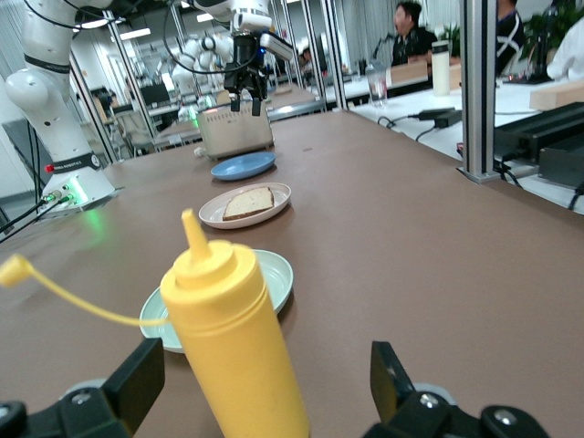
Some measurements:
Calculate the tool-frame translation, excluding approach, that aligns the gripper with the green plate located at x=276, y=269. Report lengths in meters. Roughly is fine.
Left: 0.01 metres; down: 0.05 metres.

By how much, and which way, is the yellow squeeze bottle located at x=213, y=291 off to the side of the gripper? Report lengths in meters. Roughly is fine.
Left: 0.03 metres.

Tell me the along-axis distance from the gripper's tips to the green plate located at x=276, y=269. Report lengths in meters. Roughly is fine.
0.32 metres.

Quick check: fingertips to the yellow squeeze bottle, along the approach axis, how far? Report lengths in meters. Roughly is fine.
0.03 metres.

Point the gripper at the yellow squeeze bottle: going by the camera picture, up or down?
Up.

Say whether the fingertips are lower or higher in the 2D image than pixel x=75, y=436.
Higher.

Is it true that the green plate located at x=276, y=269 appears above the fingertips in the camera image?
Yes.

